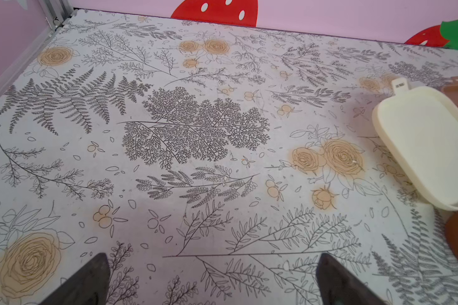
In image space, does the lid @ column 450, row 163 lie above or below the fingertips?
above
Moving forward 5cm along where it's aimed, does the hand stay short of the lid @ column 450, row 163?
yes
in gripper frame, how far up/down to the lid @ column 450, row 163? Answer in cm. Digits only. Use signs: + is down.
2.1
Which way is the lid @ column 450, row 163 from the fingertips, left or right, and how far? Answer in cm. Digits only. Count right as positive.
22.3
